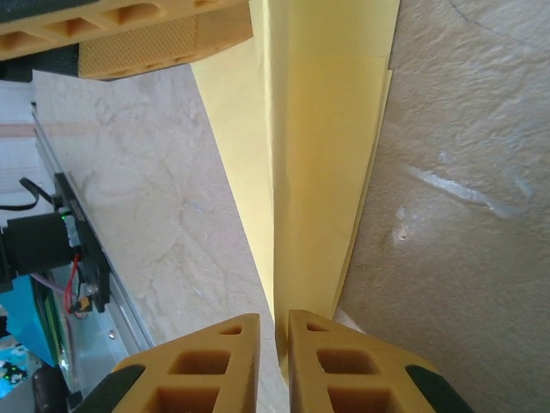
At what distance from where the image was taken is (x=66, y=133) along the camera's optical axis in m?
0.380

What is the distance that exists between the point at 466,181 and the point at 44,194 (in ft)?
1.646

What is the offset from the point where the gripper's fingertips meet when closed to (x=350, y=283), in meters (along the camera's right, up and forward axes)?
(0.022, 0.011, 0.004)

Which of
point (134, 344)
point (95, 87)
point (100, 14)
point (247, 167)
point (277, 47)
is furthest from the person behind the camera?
point (134, 344)

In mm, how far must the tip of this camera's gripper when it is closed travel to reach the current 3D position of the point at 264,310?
41

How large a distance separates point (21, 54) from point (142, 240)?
0.181m

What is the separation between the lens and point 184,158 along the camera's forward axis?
164mm

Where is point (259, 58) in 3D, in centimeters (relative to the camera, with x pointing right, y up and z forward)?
(-0.4, 4.7, 10.8)

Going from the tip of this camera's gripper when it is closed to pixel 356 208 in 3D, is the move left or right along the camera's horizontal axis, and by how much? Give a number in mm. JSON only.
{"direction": "right", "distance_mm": 22}

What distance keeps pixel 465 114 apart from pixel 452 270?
0.033 meters

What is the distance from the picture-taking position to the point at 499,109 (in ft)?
0.205

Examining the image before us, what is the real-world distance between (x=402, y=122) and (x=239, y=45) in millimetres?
65

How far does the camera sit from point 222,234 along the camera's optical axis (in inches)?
5.85

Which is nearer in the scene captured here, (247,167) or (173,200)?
(247,167)

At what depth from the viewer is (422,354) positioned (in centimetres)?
8.3

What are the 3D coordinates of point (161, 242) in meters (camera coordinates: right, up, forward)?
(-0.069, -0.023, 0.208)

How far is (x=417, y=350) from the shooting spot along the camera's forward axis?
0.277ft

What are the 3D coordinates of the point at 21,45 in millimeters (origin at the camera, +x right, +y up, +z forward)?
(-48, 30, 64)

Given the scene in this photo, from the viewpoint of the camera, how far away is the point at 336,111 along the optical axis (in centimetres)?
8.8

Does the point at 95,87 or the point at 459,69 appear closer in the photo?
the point at 459,69

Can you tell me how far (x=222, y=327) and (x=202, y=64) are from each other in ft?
0.327

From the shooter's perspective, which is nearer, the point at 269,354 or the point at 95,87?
the point at 269,354

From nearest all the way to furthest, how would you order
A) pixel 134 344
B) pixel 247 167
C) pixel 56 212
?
pixel 247 167, pixel 134 344, pixel 56 212

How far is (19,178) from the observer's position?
62.4 centimetres

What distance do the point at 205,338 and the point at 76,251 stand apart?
1.175 feet

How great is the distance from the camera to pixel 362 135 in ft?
0.278

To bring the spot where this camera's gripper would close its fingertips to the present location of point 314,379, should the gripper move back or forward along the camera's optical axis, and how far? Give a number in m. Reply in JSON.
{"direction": "back", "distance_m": 0.034}
